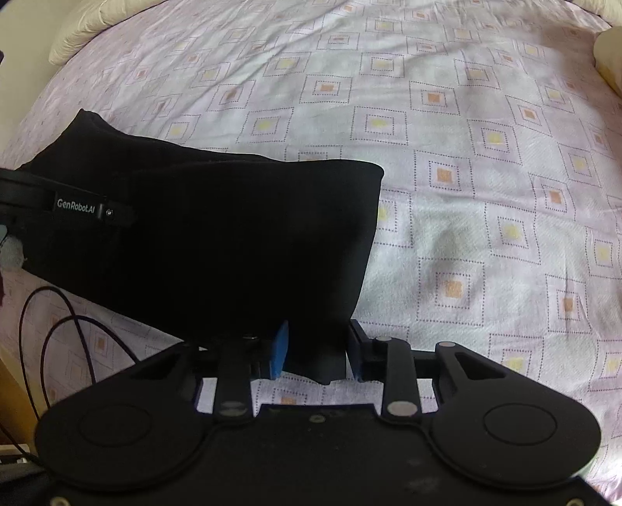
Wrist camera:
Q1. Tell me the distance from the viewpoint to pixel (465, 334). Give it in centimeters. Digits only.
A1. 14.4

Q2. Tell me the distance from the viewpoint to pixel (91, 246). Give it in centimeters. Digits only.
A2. 18.5

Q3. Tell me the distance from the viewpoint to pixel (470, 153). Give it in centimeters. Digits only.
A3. 17.6

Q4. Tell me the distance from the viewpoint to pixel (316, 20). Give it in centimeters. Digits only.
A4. 25.5

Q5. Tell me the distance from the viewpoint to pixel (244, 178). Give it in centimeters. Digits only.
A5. 17.2

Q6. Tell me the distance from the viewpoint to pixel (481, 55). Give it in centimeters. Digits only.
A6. 20.5

